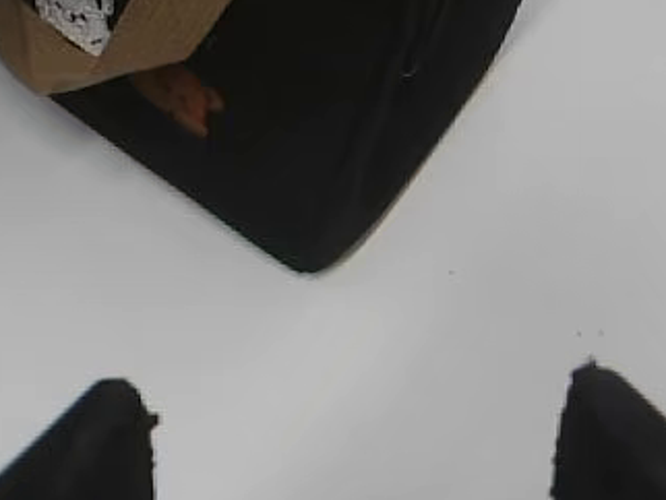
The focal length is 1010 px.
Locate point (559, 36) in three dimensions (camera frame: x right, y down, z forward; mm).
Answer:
(116, -109, 514)

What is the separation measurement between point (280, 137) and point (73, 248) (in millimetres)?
123

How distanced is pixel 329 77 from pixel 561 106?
0.711ft

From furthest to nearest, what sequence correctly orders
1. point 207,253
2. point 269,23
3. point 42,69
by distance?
point 207,253, point 42,69, point 269,23

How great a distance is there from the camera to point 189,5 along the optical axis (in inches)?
11.68

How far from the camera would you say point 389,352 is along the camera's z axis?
42.4 centimetres

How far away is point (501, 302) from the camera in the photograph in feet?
1.453

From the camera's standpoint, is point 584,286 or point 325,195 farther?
point 584,286

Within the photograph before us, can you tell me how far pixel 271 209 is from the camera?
38.4 cm

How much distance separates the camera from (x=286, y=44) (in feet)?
1.000

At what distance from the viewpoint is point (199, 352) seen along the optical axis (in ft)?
1.345

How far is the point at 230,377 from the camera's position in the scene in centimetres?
40.8

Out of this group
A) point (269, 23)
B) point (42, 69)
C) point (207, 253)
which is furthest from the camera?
point (207, 253)

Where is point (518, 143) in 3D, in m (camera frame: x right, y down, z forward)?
(0.088, -0.051, 0.481)

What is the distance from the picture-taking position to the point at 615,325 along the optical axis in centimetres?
44.7

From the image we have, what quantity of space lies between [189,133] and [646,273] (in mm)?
225

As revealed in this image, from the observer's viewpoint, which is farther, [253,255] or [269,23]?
[253,255]

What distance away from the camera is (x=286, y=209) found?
38.0cm

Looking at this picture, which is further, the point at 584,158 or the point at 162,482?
the point at 584,158

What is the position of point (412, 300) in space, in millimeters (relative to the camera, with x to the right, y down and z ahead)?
(34, 22, 436)

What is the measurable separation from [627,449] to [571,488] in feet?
0.059

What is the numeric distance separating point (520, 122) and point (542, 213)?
0.050 m

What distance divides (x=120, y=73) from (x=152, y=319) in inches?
4.51
